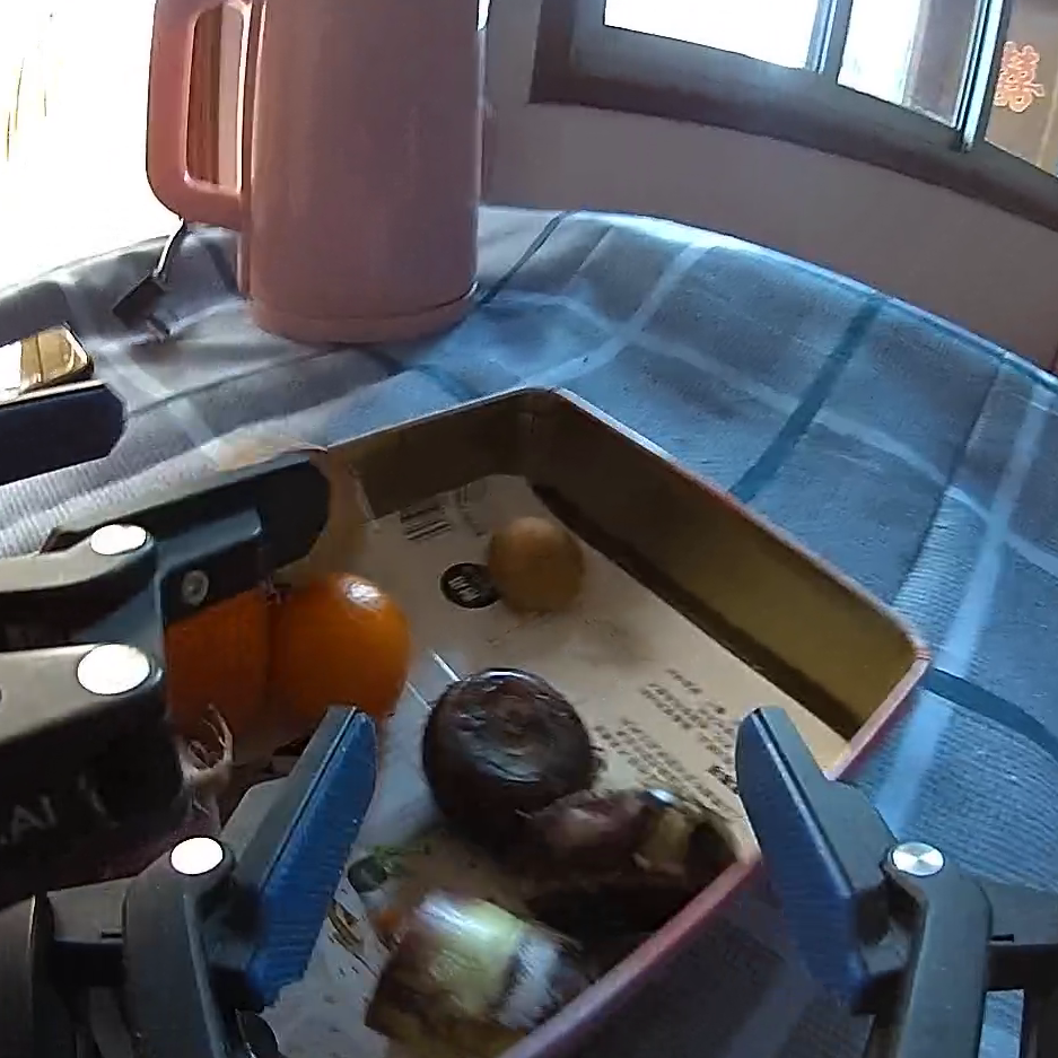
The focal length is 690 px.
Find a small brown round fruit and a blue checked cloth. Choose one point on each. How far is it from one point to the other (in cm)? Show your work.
Small brown round fruit: at (534, 557), depth ≈ 19.7 cm
Blue checked cloth: at (1042, 603), depth ≈ 22.5 cm
Offset in the image plane ≈ 20.2 cm
Depth offset = 22.5 - 19.7 = 2.8 cm
Straight-line distance = sqrt(offset in the image plane^2 + depth offset^2) = sqrt(20.2^2 + 2.8^2) = 20.4 cm
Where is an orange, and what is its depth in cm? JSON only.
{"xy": [340, 644], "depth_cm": 15.0}
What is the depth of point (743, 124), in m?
1.062
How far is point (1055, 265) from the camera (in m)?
1.542
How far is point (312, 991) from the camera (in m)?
0.113
